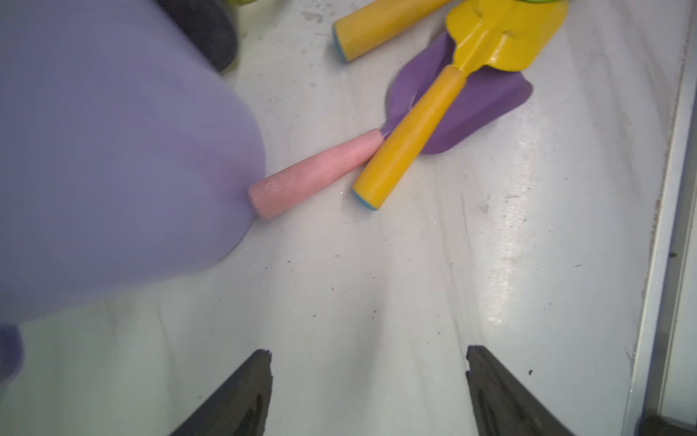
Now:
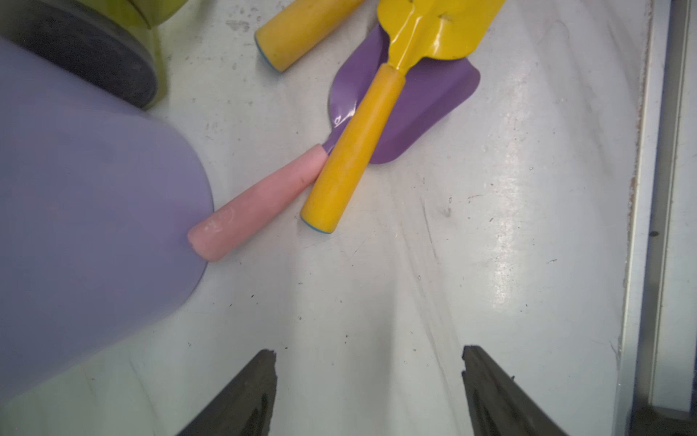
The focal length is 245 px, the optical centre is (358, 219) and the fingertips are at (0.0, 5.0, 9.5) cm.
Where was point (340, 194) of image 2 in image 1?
[393, 174]
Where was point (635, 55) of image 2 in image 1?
[668, 93]
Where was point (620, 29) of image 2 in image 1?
[656, 69]
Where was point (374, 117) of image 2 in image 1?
[434, 109]
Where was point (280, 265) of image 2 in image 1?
[320, 236]
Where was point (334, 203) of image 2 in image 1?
[386, 181]
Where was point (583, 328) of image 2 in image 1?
[601, 332]
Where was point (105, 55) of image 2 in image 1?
[201, 20]
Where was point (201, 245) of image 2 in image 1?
[260, 201]
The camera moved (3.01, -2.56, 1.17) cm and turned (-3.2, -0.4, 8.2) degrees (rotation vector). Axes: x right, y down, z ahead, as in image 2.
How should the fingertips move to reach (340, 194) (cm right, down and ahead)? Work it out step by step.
Same point in image 1: (393, 174)
Lens distortion: small
With the camera's turn undone = (393, 174) rotated by (3.2, 0.4, -8.2) degrees = (387, 155)
Parallax in x = 387 - 340 = 47 px
Pixels from centre = 387 - 358 = 29 px
Depth = (focal length × move right - pixels from centre × move ahead) / parallax = (245 × 3.01 - 29 × 1.17) / 47 = (737.45 - 33.93) / 47 = 703.52 / 47 = 15.0 cm
Right of the camera = (x - centre x) × depth / focal length = (340 - 358) × 15.0 / 245 = -1.1 cm
Down from the camera = (y - centre y) × depth / focal length = (194 - 219) × 15.0 / 245 = -1.5 cm
Offset = (right, down, depth) - fingertips = (-1.1, -1.5, 15.0) - (0.0, 5.0, 9.5) = (-1.1, -6.5, 5.5) cm
Would the fingertips close on that exact spot? no
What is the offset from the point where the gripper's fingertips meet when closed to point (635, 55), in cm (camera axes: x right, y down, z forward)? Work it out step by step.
Same point in image 1: (668, 93)
Lens distortion: small
With the camera's turn undone = (668, 93) rotated by (3.2, 0.4, -8.2) degrees = (661, 28)
Parallax in y = 28 - 55 = -27 px
Pixels from centre = 28 - 219 = -191 px
Depth = (focal length × move down - pixels from centre × move ahead) / parallax = (245 × (-2.56) - (-191) × 1.17) / (-27) = (-627.2 - (-223.47)) / (-27) = -403.73 / (-27) = 15.0 cm
Right of the camera ≈ 17.0 cm
Down from the camera ≈ -9.5 cm
Offset = (right, down, depth) - fingertips = (17.0, -9.5, 15.0) - (0.0, 5.0, 9.5) = (17.0, -14.5, 5.5) cm
Would the fingertips close on that exact spot? no
